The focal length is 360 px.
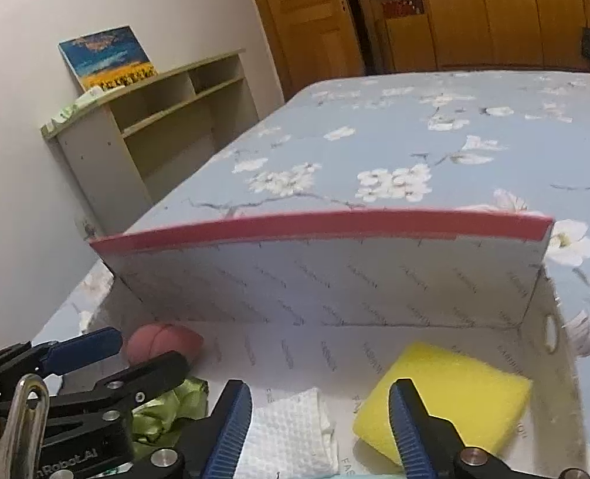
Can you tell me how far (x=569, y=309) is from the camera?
17.3 cm

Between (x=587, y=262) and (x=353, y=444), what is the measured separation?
0.217 m

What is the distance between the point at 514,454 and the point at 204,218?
0.414 meters

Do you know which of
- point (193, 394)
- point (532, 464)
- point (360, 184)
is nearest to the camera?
point (532, 464)

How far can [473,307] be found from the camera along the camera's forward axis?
177 millimetres

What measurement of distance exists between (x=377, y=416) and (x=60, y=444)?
134 millimetres

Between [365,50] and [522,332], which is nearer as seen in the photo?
[522,332]

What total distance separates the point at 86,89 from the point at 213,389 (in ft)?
5.366

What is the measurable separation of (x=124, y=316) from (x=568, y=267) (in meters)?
0.336

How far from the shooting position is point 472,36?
6.862 feet

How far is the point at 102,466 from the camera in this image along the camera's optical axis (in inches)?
3.92

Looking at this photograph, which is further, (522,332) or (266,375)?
(266,375)

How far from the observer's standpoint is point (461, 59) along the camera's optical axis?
7.318 ft

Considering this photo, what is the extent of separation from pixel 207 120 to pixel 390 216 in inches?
87.91

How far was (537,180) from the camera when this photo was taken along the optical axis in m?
0.334

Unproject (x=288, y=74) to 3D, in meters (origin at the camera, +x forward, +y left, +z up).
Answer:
(3.220, 0.087, 1.592)

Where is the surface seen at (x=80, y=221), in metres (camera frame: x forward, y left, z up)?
(1.382, 0.936, 0.110)

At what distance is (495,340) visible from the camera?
0.586 feet

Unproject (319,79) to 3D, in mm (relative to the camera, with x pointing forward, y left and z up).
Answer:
(3077, -201, 1476)

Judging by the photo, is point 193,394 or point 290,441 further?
point 193,394

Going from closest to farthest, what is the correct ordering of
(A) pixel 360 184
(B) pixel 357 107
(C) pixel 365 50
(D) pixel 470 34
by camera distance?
1. (A) pixel 360 184
2. (B) pixel 357 107
3. (D) pixel 470 34
4. (C) pixel 365 50

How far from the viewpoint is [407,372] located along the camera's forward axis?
15.6 cm

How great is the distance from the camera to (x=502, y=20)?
6.283 feet
